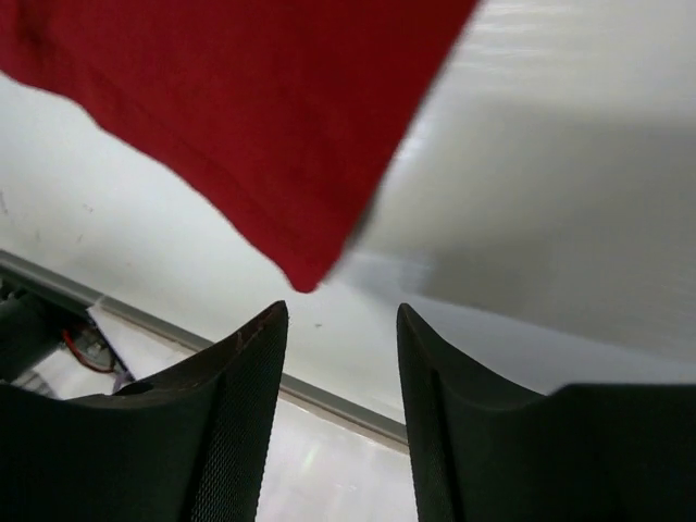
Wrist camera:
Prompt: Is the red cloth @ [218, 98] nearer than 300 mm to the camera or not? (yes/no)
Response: Yes

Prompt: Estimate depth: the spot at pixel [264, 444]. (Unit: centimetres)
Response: The spot at pixel [264, 444] sits about 11.8 cm away.

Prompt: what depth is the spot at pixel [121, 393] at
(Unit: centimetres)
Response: Its depth is about 7.6 cm.

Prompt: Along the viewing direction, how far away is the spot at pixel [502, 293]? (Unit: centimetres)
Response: Maybe 13.7 cm.

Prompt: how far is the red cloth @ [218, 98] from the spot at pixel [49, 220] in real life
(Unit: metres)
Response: I'd say 0.220 m.

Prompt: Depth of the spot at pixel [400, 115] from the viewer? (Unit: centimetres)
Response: It's 11.9 cm away.

